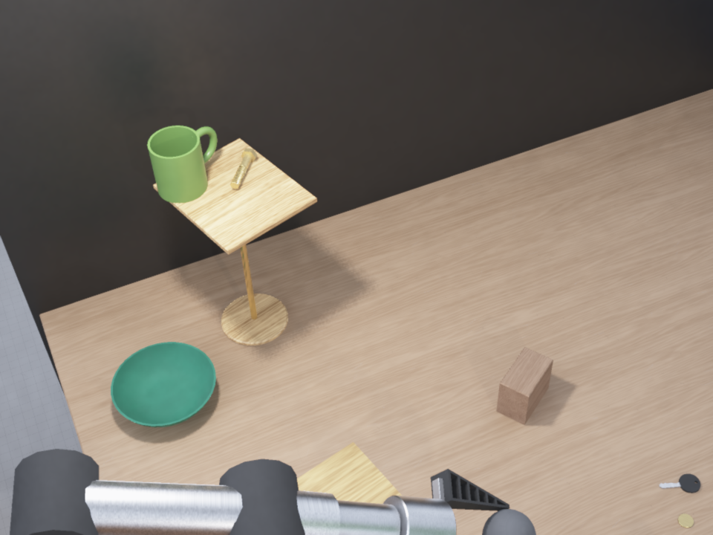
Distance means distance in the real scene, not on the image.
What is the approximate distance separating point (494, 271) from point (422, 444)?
0.348m

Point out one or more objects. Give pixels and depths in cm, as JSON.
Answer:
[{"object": "bowl", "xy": [163, 384], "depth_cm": 145.7}, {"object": "mug", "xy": [183, 169], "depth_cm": 129.8}]

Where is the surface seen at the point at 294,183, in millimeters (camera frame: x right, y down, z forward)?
(-84, -113, 1356)

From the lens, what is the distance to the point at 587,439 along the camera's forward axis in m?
1.373

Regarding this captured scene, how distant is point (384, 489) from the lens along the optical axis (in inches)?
52.35

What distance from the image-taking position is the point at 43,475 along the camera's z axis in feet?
2.965

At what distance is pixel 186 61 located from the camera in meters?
1.376

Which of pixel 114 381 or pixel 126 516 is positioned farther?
pixel 114 381

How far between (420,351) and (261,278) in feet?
0.959

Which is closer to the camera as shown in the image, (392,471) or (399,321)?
(392,471)

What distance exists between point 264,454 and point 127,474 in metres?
0.186

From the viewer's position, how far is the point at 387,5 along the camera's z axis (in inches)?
57.38

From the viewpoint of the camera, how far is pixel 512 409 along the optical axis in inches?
54.46

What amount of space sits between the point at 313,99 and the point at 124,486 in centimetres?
75.7

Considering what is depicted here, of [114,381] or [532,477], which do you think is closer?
[532,477]

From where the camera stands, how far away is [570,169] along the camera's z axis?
176.2cm

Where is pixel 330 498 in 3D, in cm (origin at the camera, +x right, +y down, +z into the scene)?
(-2.6, 22.7, 98.9)

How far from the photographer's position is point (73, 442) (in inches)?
99.03
